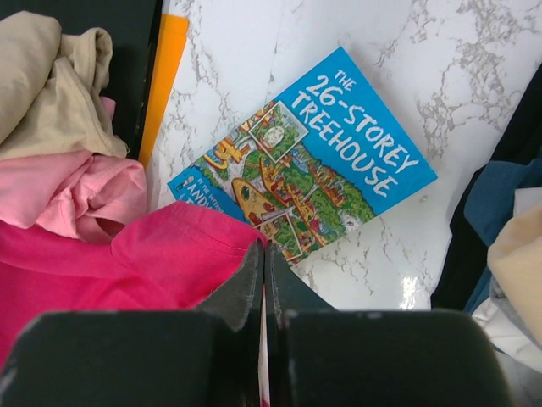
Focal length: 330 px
Question: Depth check: which is nearer the camera, point [88, 88] or the blue illustrated book at [313, 162]?
Answer: the blue illustrated book at [313, 162]

Question: Depth check: which is nearer the camera, point [36, 29] or point [417, 111]?
Answer: point [417, 111]

Question: Depth check: which is nearer the camera, point [468, 274] or point [432, 345]?
Answer: point [432, 345]

Question: How much distance separates the camera from point [312, 98] in meters?
Answer: 0.272 meters

